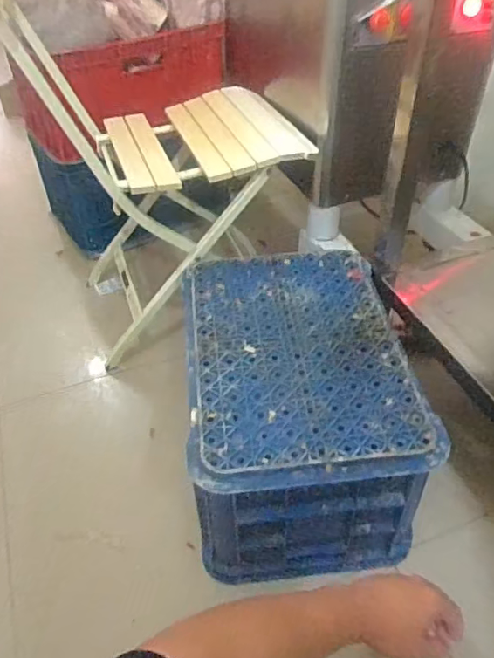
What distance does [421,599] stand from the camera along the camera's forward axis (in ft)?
1.836

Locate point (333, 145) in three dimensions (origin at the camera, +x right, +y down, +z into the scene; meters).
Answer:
(0.183, -0.387, 1.109)

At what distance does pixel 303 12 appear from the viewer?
1.322 m

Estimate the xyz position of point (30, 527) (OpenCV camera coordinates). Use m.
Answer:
(-0.389, 0.356, 0.943)

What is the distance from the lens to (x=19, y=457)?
3.303 feet

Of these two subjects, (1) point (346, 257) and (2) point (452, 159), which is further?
(2) point (452, 159)

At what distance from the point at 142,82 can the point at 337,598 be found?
1235 millimetres

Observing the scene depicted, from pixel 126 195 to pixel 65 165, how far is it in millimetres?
588

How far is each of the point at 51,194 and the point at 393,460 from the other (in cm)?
137.9

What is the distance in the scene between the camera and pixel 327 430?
2.367 ft

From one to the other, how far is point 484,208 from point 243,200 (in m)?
0.909

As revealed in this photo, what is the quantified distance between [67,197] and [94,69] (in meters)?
0.464

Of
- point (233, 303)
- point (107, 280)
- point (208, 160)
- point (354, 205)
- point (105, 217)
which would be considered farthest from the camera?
point (105, 217)

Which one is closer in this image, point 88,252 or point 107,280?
point 107,280

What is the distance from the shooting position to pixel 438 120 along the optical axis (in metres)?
1.147

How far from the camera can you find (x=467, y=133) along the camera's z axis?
120.0cm

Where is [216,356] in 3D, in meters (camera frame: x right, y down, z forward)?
(-0.047, 0.043, 0.829)

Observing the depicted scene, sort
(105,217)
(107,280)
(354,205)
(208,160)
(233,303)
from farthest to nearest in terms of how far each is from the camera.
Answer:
(105,217), (107,280), (354,205), (208,160), (233,303)

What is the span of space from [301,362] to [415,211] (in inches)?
27.28

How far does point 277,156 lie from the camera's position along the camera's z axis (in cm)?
101.6

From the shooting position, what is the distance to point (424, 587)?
0.571 metres

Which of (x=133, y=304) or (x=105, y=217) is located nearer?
(x=133, y=304)

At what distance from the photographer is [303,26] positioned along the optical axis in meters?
1.335
